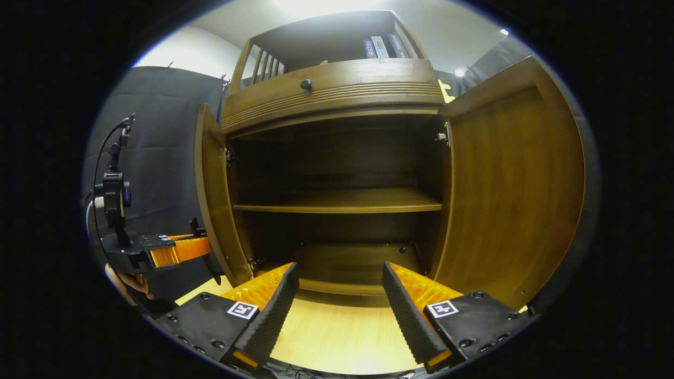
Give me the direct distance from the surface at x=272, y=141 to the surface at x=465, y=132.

0.646m

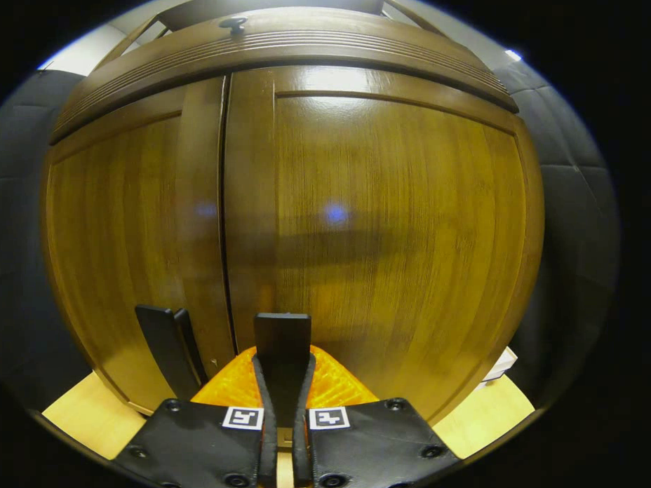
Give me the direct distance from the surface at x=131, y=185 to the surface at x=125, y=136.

0.053m

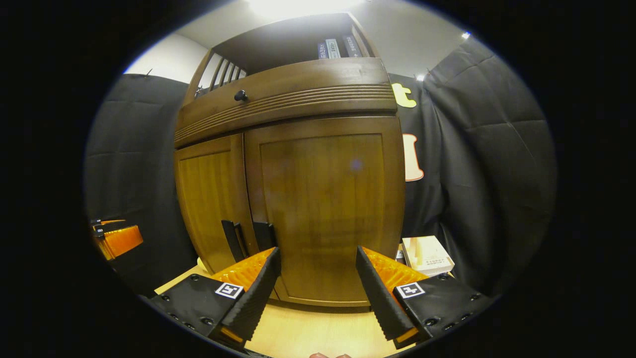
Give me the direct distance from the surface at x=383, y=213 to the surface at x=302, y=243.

0.159m

